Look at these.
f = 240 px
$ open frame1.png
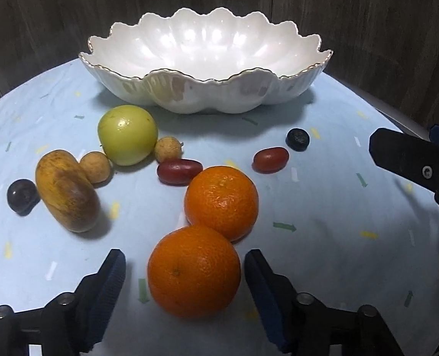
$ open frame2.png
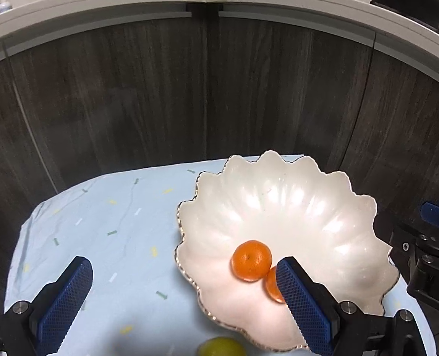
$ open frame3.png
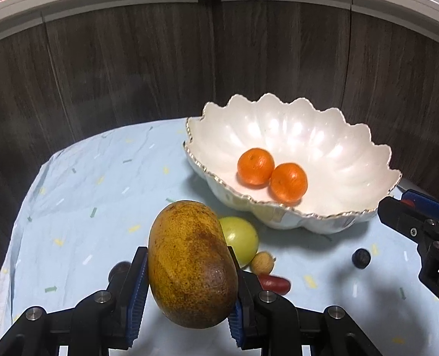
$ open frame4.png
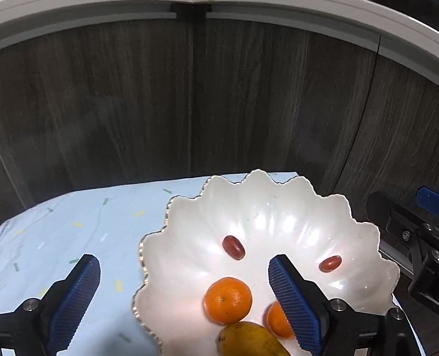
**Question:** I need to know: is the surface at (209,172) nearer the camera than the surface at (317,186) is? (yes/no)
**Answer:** No

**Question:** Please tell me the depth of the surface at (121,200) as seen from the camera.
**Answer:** 33.9 cm

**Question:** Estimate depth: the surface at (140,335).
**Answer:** 18.9 cm

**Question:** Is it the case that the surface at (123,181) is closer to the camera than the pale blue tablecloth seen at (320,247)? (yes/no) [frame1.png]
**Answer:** No

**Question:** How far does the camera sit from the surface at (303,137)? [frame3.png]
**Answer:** 38.4 cm

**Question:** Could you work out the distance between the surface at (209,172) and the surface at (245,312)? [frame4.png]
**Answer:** 47.8 cm

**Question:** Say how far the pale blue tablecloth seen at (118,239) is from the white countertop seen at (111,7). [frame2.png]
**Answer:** 39.7 cm

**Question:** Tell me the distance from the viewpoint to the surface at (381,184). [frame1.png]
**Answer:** 18.0 cm

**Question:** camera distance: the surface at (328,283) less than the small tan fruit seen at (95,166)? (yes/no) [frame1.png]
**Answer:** Yes

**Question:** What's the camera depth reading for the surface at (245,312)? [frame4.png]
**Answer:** 19.5 cm

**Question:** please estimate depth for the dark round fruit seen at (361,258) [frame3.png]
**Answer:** 20.5 cm

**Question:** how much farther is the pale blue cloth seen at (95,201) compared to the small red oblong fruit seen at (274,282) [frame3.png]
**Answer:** 8.8 cm

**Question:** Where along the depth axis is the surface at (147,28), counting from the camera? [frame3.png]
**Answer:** 45.0 cm

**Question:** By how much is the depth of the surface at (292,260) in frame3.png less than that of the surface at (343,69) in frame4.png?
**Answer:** 9.8 cm

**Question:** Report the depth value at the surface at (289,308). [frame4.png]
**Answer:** 8.5 cm

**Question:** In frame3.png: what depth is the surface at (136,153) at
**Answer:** 36.5 cm

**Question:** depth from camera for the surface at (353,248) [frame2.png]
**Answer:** 28.9 cm

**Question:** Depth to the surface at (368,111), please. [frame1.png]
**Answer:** 25.2 cm

